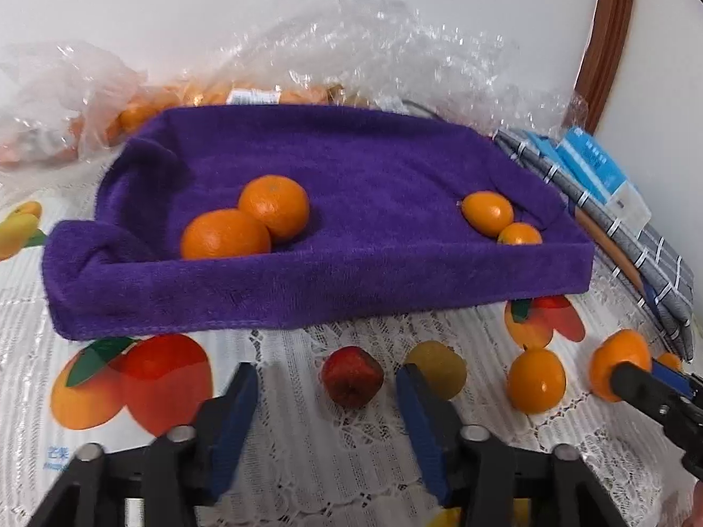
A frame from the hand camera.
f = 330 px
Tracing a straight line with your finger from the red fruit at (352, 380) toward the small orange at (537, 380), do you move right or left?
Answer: right
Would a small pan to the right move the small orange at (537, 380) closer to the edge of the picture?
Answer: no
